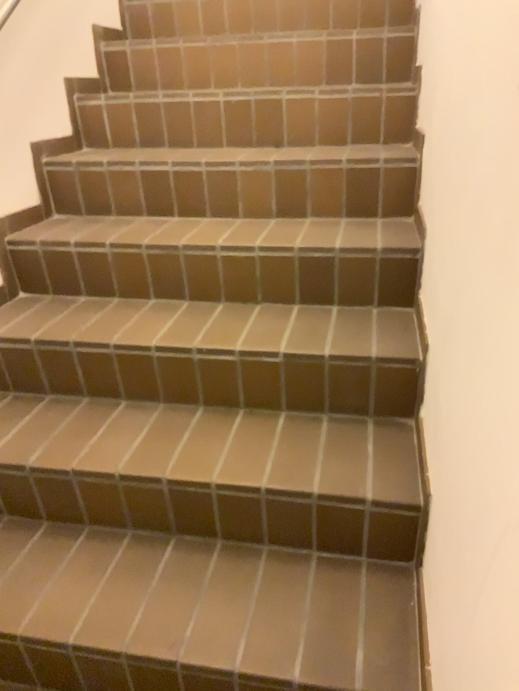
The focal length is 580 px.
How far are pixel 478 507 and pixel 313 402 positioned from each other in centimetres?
78

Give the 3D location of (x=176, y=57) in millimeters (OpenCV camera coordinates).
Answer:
(-313, -1068, 2207)

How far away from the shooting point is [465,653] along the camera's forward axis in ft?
2.22

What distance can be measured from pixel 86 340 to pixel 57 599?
0.61 metres

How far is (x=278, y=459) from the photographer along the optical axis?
1.27 metres

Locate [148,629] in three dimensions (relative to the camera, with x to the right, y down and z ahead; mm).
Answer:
(-207, 550, 1098)

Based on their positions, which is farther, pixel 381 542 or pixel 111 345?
pixel 111 345

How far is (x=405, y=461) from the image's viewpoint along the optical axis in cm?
124

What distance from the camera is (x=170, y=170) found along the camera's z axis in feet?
5.96

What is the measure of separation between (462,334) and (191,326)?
834mm

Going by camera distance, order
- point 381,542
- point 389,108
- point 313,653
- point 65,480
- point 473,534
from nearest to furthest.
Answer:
1. point 473,534
2. point 313,653
3. point 381,542
4. point 65,480
5. point 389,108

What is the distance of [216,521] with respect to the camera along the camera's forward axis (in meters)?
1.28

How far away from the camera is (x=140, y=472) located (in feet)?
4.12

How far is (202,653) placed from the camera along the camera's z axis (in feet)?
3.46

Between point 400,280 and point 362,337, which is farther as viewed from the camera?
point 400,280

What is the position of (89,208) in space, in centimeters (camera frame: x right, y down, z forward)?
(-56, -43, 192)

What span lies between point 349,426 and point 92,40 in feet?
5.74

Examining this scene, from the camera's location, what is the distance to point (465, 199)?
838mm

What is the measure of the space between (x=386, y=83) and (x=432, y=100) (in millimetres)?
716

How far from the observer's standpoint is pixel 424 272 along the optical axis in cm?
134

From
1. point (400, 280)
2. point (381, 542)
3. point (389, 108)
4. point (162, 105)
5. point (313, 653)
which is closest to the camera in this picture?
point (313, 653)

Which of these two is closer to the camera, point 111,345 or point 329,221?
point 111,345

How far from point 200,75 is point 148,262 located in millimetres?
957
